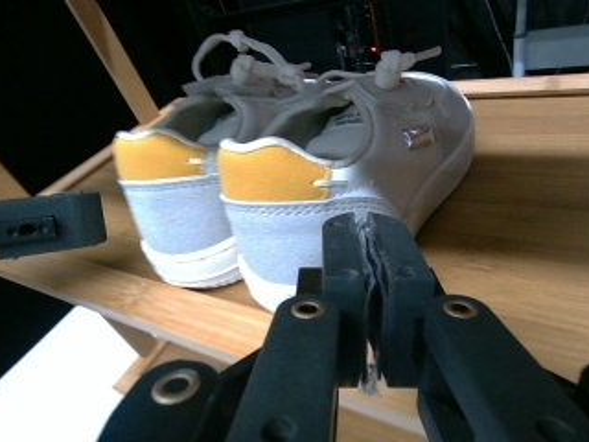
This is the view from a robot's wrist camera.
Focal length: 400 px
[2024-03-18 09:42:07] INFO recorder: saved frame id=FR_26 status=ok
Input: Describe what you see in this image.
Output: A black gripper is in front of a pair of white sneakers with yellow and light grey-blue heels, which sit on a wooden shelf.
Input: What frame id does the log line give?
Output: The frame id is FR_26.
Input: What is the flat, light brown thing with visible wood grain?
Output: A wooden shelf
Input: Do you think the spot at pixel (300, 197) or the spot at pixel (151, 227) is closer to the camera?
Output: It looks like the spot at pixel (300, 197) is nearer.
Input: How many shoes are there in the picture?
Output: There are two shoes.
Input: Does the gap between the lens and the shoes at (304, 185) exceed 240 mm? (yes/no)
Output: no
